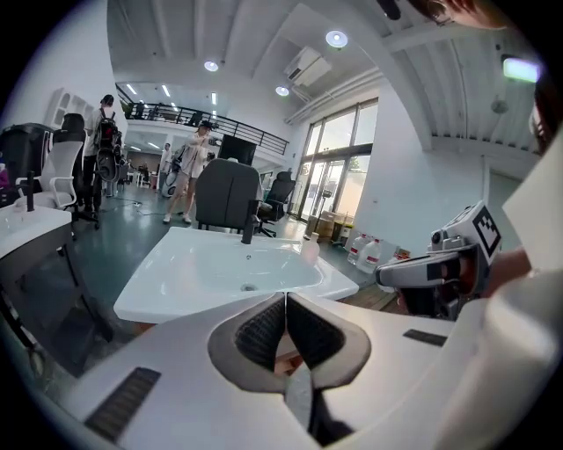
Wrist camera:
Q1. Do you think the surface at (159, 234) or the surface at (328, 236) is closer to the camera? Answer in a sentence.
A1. The surface at (159, 234) is closer to the camera.

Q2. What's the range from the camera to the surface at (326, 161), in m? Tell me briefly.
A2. 4.17 m.

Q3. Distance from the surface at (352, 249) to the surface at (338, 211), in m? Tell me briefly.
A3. Close to 1.84 m.

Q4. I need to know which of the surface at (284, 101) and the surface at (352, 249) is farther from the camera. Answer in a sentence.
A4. The surface at (284, 101) is further.

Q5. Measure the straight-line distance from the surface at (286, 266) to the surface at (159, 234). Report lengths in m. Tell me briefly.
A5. ~1.55 m

